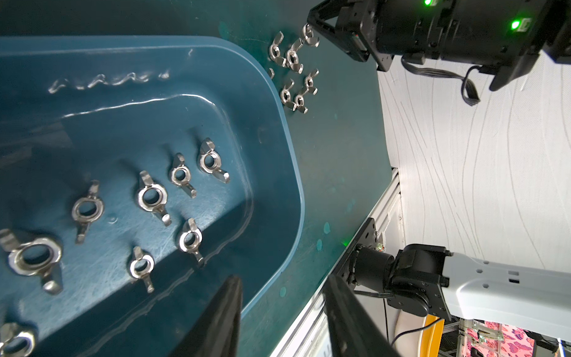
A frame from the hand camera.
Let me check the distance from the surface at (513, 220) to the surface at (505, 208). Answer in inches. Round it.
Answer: About 1 inch
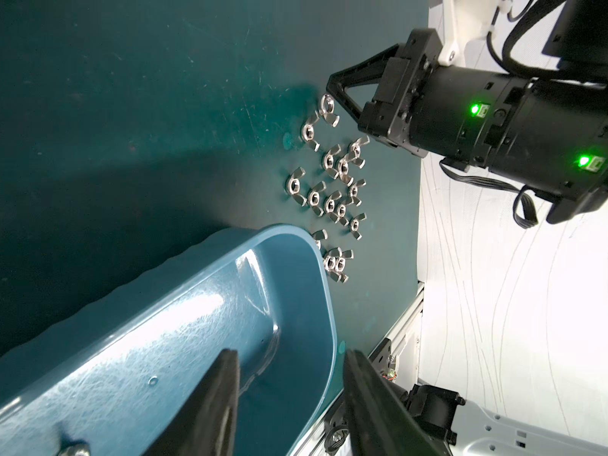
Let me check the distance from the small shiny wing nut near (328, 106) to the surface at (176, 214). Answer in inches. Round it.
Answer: About 7 inches
